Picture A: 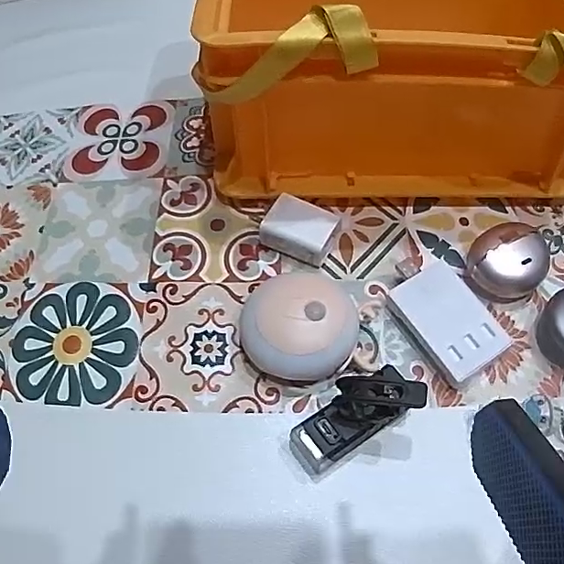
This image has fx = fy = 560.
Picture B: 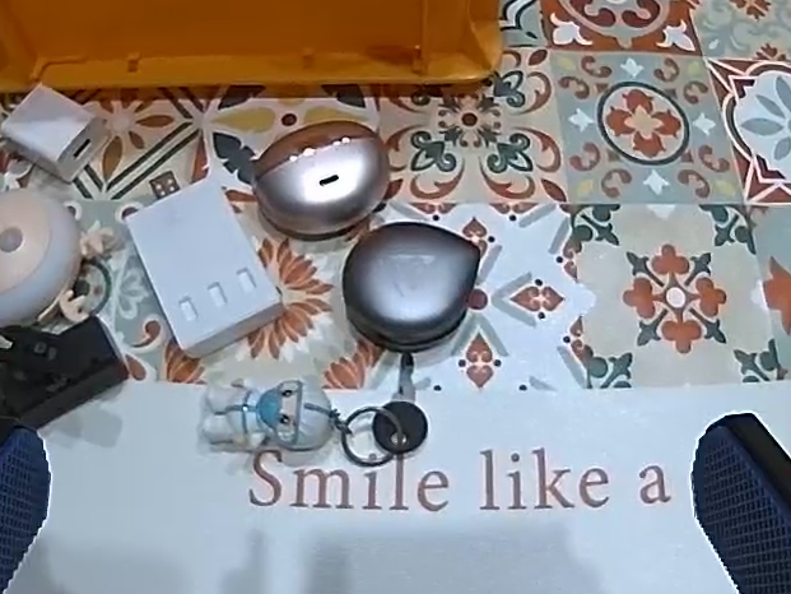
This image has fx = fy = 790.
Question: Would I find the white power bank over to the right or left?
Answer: left

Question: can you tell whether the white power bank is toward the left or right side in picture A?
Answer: right

